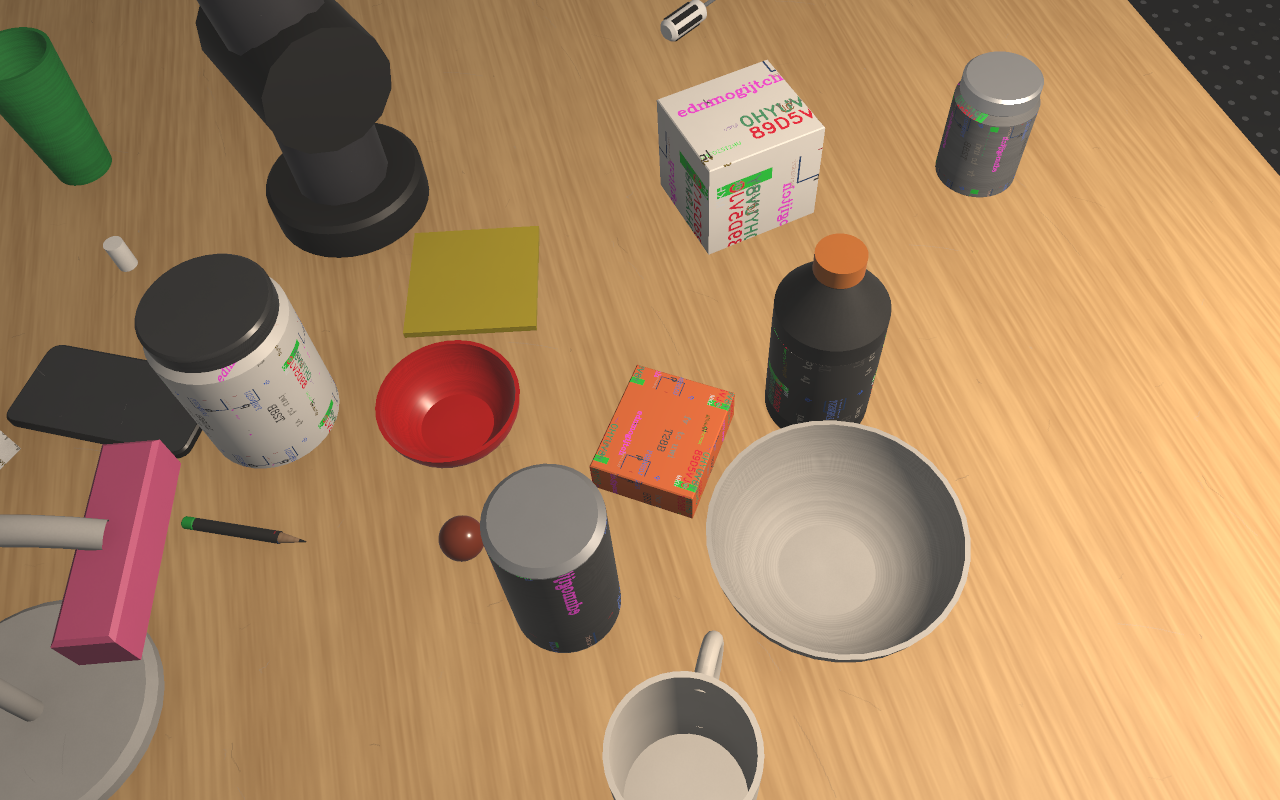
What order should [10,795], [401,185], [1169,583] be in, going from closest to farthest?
[10,795], [1169,583], [401,185]

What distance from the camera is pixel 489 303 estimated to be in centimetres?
74.5

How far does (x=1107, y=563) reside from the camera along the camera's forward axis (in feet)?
2.02

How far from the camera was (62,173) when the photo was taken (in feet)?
2.72

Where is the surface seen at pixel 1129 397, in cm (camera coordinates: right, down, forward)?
(33.1, -0.2, 68.0)

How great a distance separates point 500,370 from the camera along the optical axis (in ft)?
2.25

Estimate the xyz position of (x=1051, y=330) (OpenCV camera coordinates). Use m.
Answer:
(0.292, -0.049, 0.713)

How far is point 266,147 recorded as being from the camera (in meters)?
0.86

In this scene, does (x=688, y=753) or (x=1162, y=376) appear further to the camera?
(x=1162, y=376)

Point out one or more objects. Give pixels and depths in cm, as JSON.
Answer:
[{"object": "tile", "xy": [473, 282], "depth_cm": 75.6}, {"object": "mug", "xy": [684, 737], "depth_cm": 57.0}]

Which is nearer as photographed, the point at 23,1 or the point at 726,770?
the point at 726,770

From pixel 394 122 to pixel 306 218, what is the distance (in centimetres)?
15.1

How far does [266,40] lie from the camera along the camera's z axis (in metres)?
0.64

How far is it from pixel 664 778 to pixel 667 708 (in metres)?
0.06

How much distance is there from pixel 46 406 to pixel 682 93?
0.51 meters

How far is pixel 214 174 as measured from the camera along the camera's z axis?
2.759 ft

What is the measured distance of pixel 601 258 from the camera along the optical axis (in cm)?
77.0

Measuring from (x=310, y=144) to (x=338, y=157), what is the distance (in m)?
0.04
